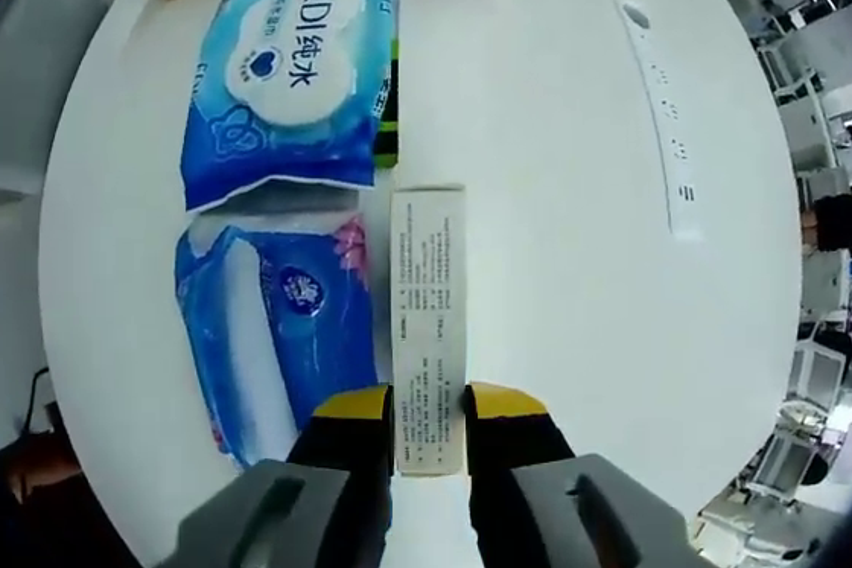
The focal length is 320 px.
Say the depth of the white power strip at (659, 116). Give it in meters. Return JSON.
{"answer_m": 0.223}

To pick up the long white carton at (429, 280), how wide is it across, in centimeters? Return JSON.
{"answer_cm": 2.7}

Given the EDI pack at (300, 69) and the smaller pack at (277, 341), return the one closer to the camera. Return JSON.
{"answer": "smaller pack"}

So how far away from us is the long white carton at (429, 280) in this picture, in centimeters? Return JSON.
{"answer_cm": 11.2}

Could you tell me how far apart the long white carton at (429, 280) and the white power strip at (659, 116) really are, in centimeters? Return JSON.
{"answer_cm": 27.3}

